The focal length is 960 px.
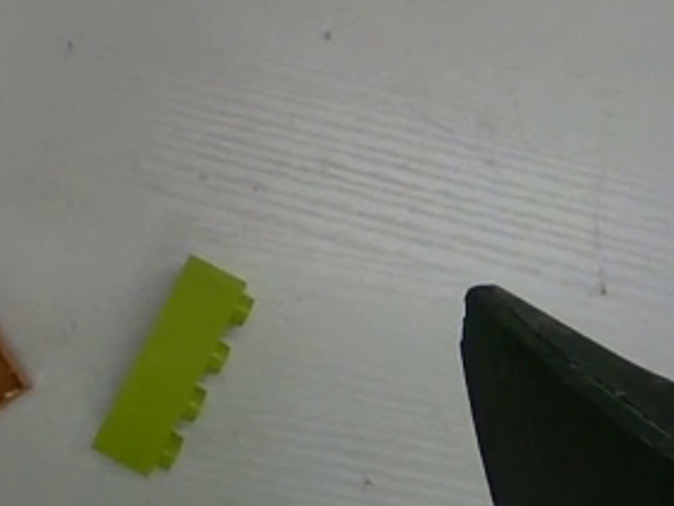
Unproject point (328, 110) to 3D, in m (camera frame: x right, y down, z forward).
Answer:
(-0.003, -0.048, 0.321)

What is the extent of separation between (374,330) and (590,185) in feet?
0.286

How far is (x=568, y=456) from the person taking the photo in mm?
110

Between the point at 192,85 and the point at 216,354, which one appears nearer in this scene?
the point at 216,354

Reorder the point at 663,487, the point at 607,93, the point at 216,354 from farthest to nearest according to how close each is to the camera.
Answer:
the point at 607,93, the point at 216,354, the point at 663,487

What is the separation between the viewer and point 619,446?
9.6 centimetres

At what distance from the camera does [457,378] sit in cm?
32.0

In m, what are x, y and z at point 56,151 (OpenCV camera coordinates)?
(-0.093, -0.034, 0.309)

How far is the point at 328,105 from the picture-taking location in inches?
12.66

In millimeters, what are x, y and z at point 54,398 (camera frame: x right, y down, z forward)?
(-91, 47, 303)

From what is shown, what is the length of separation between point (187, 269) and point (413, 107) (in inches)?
3.86

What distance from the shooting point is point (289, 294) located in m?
0.315

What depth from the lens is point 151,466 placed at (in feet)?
0.909

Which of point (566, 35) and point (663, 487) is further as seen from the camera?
point (566, 35)

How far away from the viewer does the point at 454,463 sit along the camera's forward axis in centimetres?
31.7

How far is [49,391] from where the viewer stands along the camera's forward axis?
303mm

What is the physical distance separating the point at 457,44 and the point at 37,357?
17.4cm

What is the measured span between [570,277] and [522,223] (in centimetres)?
2.3

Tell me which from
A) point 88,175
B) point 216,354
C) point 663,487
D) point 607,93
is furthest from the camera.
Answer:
point 607,93

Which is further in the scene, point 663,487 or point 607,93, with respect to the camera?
point 607,93

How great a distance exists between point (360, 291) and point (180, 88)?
90 mm

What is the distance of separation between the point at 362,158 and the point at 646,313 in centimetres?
10.5

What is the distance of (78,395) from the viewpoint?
0.304m
